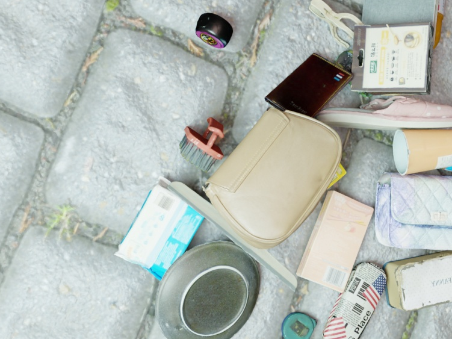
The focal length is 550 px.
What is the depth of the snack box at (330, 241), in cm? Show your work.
Edges: (352, 198), (319, 284)
Physical size ≈ 15.8 cm
Apparent size = √((352 - 319)² + (284 - 198)²) = 92 px
Depth = focal length × physical size / apparent size = 550 × 15.8 / 92 = 94.5 cm
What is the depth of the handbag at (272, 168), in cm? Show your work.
Edges: (326, 124), (236, 232)
Physical size ≈ 20.7 cm
Apparent size = √((326 - 236)² + (232 - 124)²) = 141 px
Depth = focal length × physical size / apparent size = 550 × 20.7 / 141 = 80.7 cm
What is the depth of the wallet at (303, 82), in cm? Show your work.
Edges: (283, 111), (332, 62)
Physical size ≈ 11.6 cm
Apparent size = √((332 - 283)² + (111 - 62)²) = 69 px
Depth = focal length × physical size / apparent size = 550 × 11.6 / 69 = 92.5 cm
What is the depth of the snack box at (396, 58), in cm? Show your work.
Edges: (352, 57), (431, 57)
Physical size ≈ 13.1 cm
Apparent size = 431 - 352 = 79 px
Depth = focal length × physical size / apparent size = 550 × 13.1 / 79 = 91.2 cm
